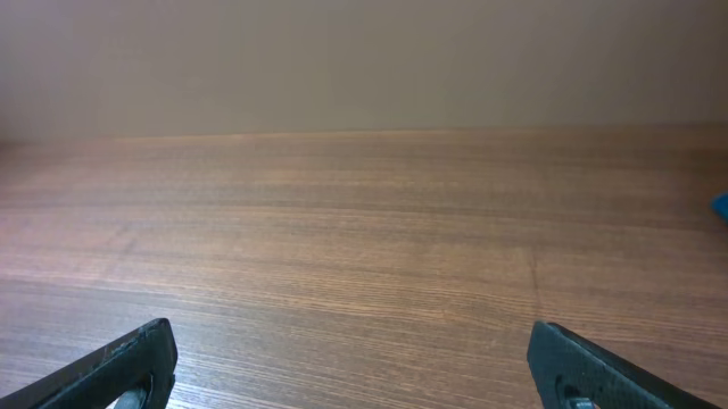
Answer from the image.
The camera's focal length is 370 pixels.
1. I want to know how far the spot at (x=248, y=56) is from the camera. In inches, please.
23.3
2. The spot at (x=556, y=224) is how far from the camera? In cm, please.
37.7
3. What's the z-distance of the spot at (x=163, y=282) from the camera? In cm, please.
37.4
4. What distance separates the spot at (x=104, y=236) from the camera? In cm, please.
45.6
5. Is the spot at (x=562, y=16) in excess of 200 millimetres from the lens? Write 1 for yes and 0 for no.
1
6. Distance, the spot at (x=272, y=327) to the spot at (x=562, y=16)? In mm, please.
513
